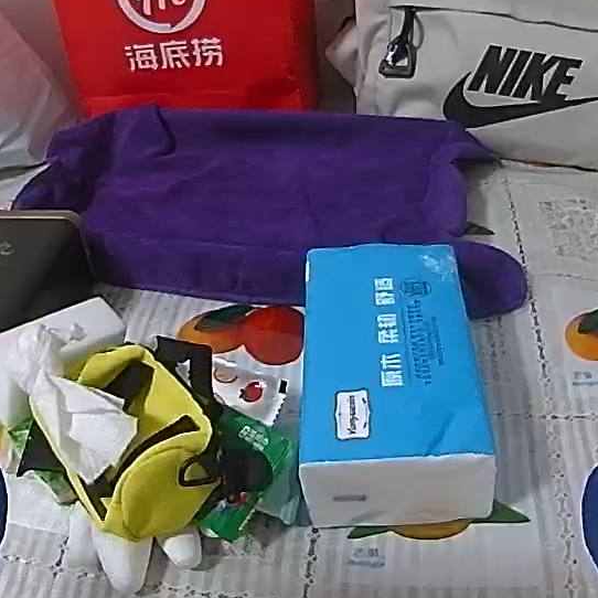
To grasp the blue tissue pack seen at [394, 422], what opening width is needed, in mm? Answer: 84 mm
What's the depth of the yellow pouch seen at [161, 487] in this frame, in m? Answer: 0.285 m
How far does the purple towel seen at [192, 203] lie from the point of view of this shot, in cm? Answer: 55.3 cm
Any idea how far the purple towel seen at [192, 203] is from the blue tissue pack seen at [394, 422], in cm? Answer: 31.3 cm
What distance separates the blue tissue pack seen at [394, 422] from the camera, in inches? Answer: 11.6 in
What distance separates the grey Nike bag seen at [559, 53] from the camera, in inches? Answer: 20.4 in
